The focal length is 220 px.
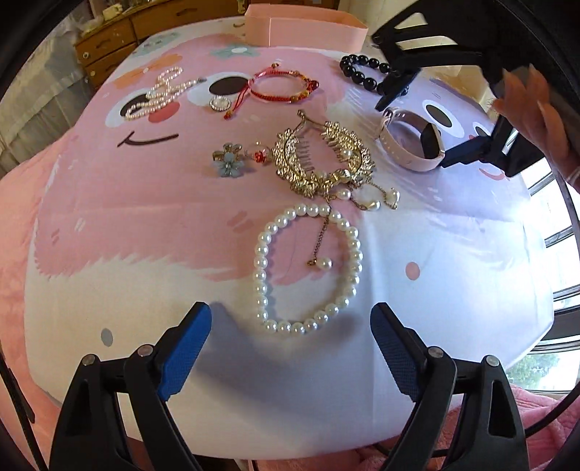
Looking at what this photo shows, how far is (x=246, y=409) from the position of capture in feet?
0.32

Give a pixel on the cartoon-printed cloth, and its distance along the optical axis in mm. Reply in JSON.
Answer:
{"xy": [143, 224], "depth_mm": 130}

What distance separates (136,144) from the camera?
0.15 metres

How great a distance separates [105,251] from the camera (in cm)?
12.1

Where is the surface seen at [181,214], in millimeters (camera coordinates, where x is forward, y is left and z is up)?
(135, 71, 15)

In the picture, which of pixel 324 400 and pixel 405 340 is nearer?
pixel 405 340

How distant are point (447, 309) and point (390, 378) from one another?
0.06 meters

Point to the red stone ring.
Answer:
(260, 155)

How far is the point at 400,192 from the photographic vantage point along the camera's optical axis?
0.503 ft

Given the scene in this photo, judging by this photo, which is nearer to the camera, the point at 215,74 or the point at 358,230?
the point at 358,230

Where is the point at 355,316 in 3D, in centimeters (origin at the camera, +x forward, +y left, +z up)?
(12.1, -3.8, -4.7)

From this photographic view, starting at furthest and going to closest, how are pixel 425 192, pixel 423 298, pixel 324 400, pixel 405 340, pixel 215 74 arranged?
pixel 215 74 → pixel 425 192 → pixel 423 298 → pixel 324 400 → pixel 405 340

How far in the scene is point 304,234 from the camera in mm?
136

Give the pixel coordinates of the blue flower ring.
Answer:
[227, 164]

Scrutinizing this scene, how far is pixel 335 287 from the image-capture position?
12.6 cm

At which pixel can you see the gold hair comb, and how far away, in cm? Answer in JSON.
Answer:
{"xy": [322, 159], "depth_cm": 15.6}

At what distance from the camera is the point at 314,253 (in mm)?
132

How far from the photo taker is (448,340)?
0.12m

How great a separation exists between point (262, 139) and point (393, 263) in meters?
0.13

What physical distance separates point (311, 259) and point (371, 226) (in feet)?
0.15

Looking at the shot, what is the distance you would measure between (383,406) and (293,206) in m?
0.14

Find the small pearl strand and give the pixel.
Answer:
(162, 93)

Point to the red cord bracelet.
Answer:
(280, 86)
